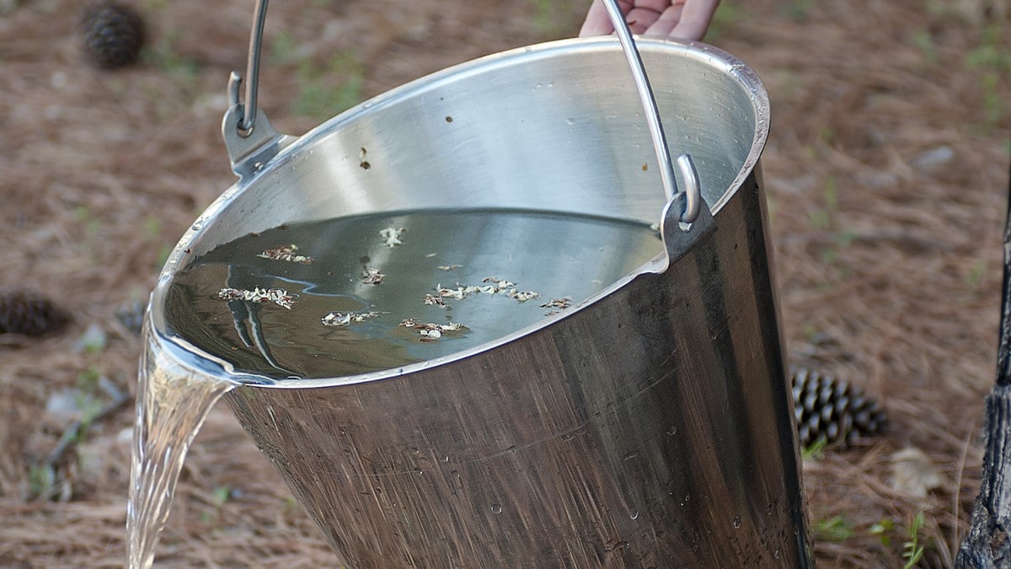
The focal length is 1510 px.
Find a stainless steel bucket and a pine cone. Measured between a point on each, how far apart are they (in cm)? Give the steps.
Stainless steel bucket: at (560, 387), depth ≈ 67.0 cm
Pine cone: at (833, 410), depth ≈ 103.7 cm
Difference across the image ≈ 20.4 cm
Depth difference = 103.7 - 67.0 = 36.7 cm
Distance = √(difference across the image² + depth difference²) = √(20.4² + 36.7²) = 42.0 cm
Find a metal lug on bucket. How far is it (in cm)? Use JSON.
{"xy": [686, 215], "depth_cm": 66.8}
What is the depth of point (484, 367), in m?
0.66
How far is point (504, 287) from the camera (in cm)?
84.9
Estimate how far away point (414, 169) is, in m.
0.93
